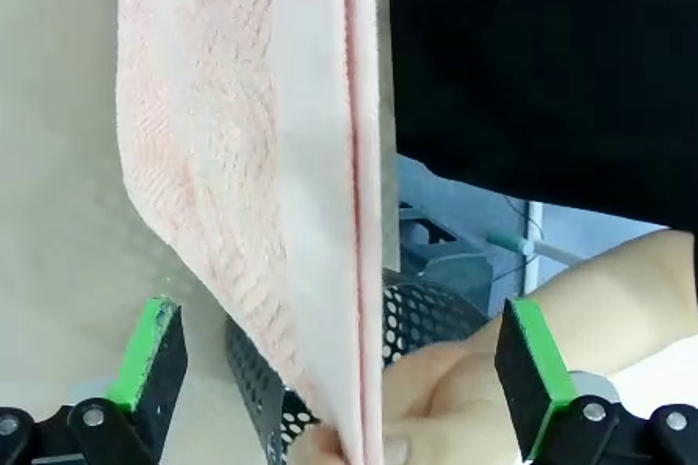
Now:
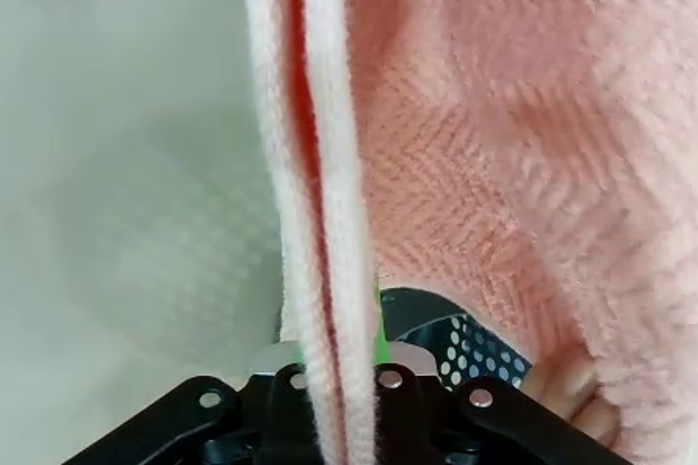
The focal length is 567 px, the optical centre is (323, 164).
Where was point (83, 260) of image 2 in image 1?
[47, 267]
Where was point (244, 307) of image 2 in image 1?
[198, 305]
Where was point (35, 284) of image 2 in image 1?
[2, 292]
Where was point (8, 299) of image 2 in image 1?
out of view
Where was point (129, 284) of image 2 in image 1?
[90, 288]
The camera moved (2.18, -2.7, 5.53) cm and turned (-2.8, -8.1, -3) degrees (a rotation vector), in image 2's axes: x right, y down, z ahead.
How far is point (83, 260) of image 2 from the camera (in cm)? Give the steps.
In image 1: (47, 267)
Lens distortion: too large to triangulate
Estimated depth: about 50.4 cm
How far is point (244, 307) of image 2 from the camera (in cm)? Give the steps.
In image 1: (198, 305)
Lens distortion: small
Without the rotation = (198, 305) rotated by (2.8, 8.1, 3) degrees = (275, 269)
Shift in y = 269 - 307 = -38 px
Pixels from centre = 269 - 164 = 105 px
Depth = (focal length * move down - pixels from centre * move ahead) / shift = (567 * (-2.7) - 105 * 5.53) / (-38) = (-1530.9 - 580.65) / (-38) = -2111.55 / (-38) = 55.6 cm
